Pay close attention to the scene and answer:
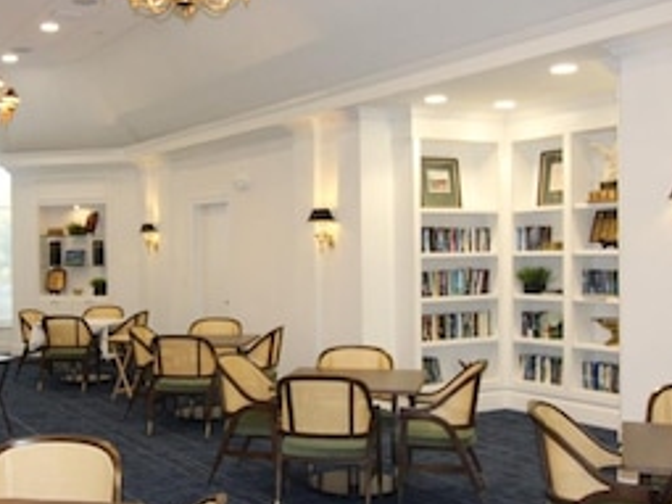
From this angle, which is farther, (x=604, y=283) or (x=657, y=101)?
(x=604, y=283)

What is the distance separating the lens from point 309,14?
7.98m

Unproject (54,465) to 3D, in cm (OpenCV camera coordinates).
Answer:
(-114, 86, 355)

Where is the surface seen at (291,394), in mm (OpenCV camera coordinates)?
(-287, 870, 5570)

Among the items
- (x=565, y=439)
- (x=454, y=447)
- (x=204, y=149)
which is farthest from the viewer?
(x=204, y=149)

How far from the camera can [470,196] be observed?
9.79 meters

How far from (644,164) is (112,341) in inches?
259

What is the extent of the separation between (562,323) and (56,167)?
8228 mm

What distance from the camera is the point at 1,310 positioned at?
14517mm

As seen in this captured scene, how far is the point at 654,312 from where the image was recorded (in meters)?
6.35

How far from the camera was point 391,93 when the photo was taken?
8.27 metres

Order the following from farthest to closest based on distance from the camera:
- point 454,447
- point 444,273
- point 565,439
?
point 444,273, point 454,447, point 565,439

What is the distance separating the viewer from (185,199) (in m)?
12.4

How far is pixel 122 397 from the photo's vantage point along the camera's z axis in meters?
10.3

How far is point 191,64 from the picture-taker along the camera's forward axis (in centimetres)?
1001

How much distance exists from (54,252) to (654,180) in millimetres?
10185

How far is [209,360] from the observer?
26.9ft

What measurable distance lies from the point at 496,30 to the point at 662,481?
4043 millimetres

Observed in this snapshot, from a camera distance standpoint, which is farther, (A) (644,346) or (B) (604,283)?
(B) (604,283)

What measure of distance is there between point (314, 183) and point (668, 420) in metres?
5.06

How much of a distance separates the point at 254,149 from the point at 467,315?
3.31m

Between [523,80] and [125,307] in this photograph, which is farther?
[125,307]

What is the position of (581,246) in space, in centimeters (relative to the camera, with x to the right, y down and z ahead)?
(224, -4, 895)
